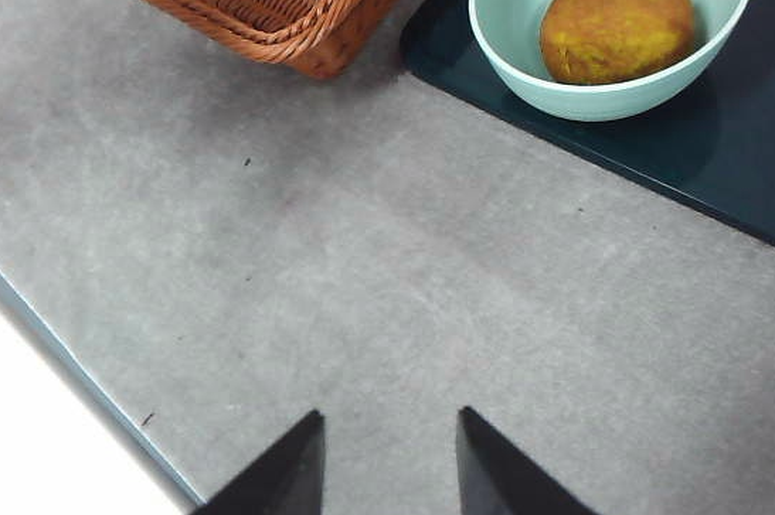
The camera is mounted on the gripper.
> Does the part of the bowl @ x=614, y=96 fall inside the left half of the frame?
no
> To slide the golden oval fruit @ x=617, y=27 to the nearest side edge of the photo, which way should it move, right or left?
right
